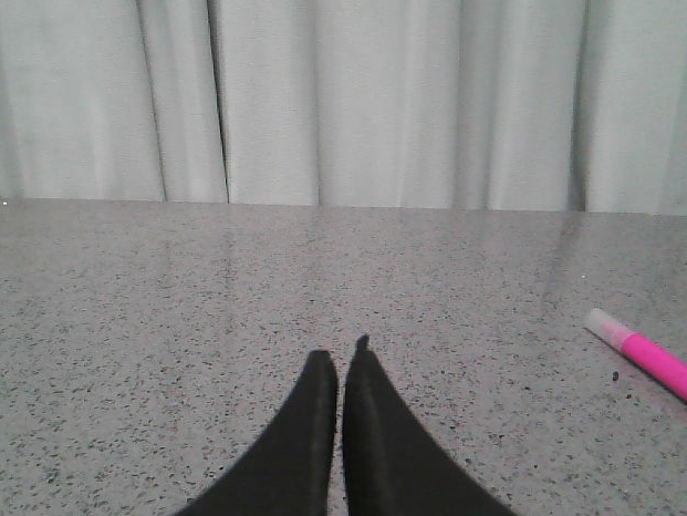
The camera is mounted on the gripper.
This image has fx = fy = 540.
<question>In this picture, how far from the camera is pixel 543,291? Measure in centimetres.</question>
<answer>42.4 cm</answer>
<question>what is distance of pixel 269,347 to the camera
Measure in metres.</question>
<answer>0.338 m</answer>
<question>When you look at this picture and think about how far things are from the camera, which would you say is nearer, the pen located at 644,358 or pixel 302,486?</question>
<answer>pixel 302,486</answer>
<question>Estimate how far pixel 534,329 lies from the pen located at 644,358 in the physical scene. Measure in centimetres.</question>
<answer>6.7 cm</answer>
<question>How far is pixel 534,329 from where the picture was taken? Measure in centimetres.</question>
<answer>36.7 cm</answer>
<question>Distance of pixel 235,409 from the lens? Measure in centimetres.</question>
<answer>28.2 cm</answer>
